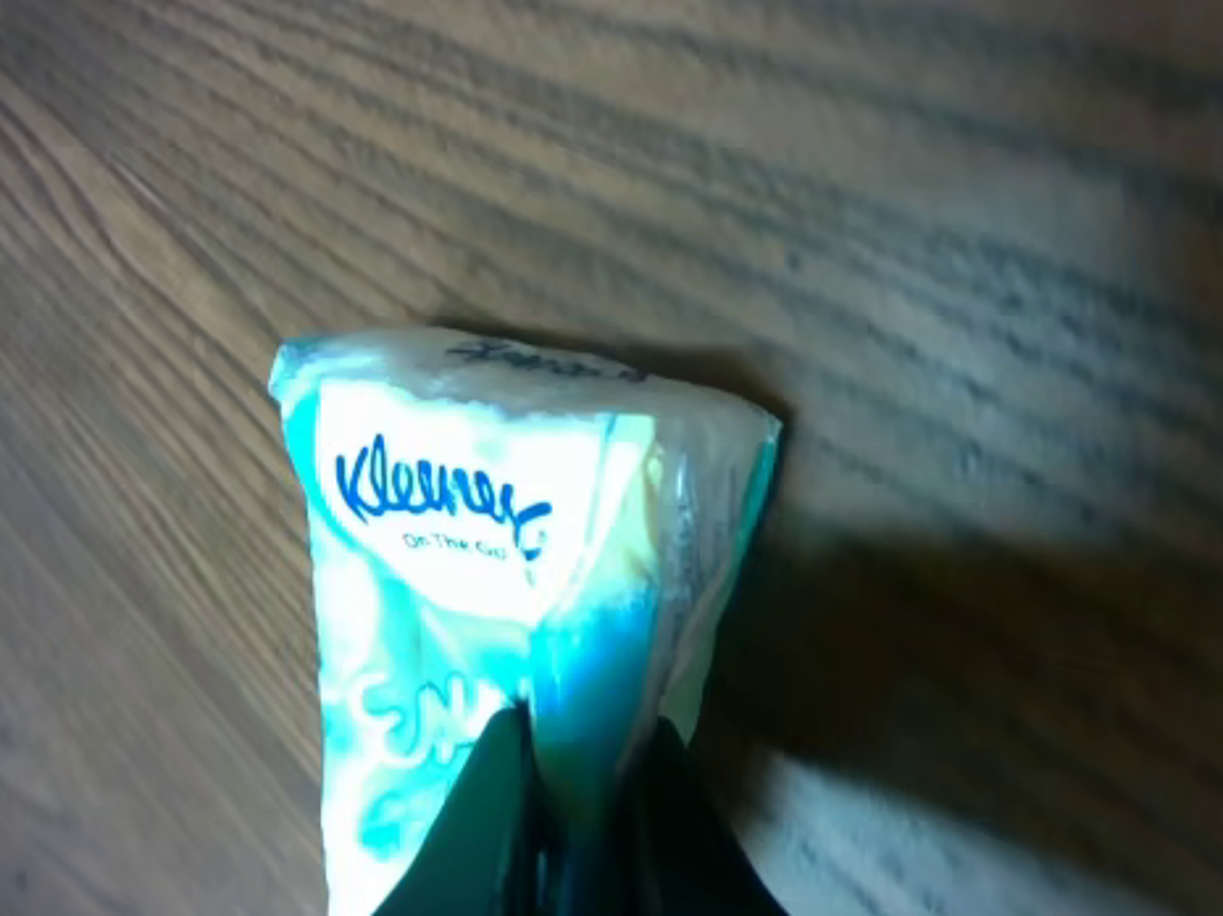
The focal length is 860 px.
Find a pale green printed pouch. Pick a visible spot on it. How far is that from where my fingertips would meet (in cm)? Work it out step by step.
Where the fingertips would meet: at (606, 762), depth ≈ 9.5 cm
Pale green printed pouch: at (537, 480), depth ≈ 7.7 cm
Ahead = object depth − fingertip depth = 7.7 − 9.5 = -1.8 cm
Right of the fingertips ≈ -0.6 cm
Down from the fingertips ≈ -3.2 cm
Distance = √(ahead² + right² + down²) = √((-1.8)² + (-0.6)² + (-3.2)²) = 3.7 cm
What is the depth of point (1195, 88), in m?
0.067
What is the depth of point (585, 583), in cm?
7.5
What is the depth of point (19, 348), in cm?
17.5
